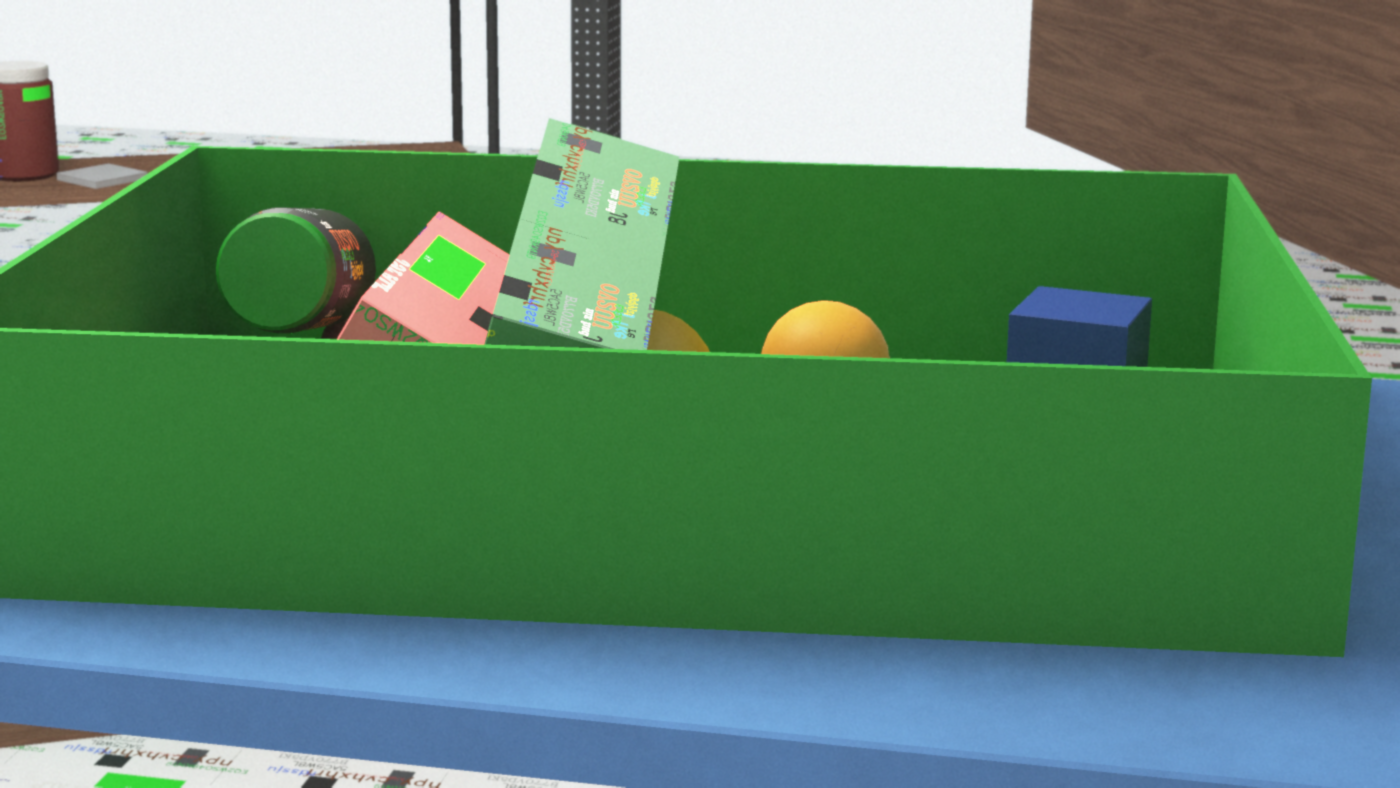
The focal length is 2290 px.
Operator: What's the range from the camera to the jar at x=295, y=269?
Robot: 1.2 m
Operator: Pixel x=1386, y=277 vs pixel x=20, y=441, which is nearer the lens?
Robot: pixel x=20, y=441
Operator: Find the depth of pixel x=1058, y=136.
Robot: 6.1 m
Operator: Give me the direct distance from pixel x=780, y=301 to the jar at x=295, y=269.
Robot: 0.3 m
